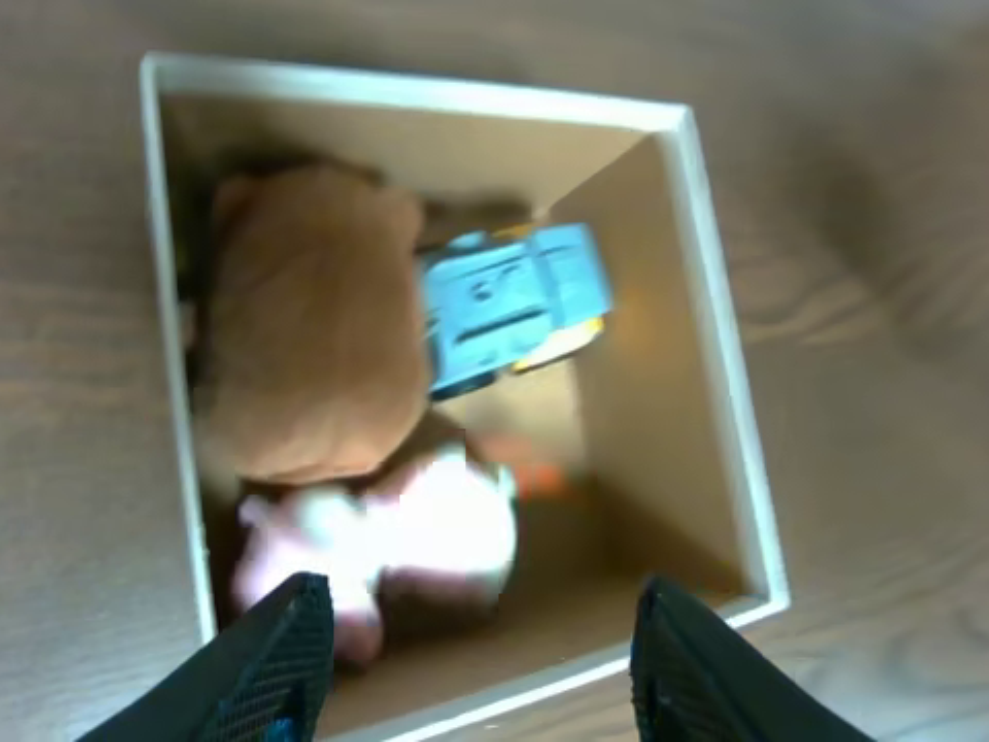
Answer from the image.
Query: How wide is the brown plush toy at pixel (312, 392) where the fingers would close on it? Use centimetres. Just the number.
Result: 6.6
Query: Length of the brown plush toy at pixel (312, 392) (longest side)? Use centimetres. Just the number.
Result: 10.1
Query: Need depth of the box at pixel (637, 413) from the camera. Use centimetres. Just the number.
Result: 28.3
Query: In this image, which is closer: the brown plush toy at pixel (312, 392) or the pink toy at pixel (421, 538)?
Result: brown plush toy
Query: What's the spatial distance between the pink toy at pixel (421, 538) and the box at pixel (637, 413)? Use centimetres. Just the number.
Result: 10.7
